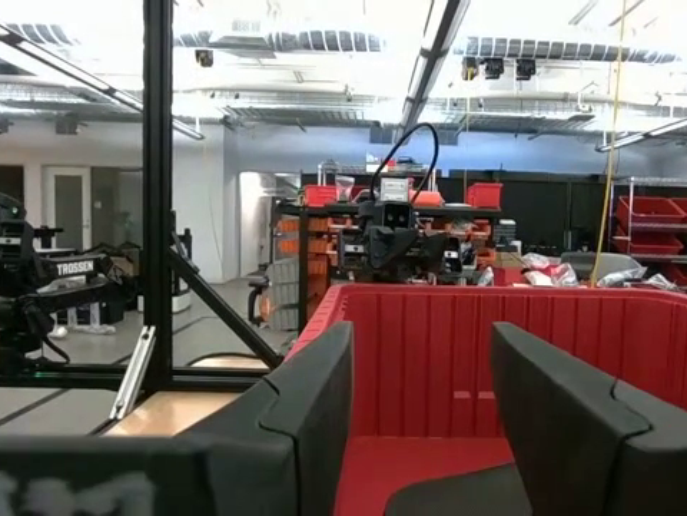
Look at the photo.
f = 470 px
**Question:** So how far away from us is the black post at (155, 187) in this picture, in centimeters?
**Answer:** 75.4 cm

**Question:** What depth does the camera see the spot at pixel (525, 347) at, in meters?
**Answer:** 0.086 m

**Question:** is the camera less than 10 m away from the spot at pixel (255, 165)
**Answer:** yes

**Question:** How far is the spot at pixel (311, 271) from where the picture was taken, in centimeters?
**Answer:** 276.5 cm

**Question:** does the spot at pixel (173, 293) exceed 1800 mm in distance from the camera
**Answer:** no

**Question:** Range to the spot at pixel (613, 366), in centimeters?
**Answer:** 57.2 cm

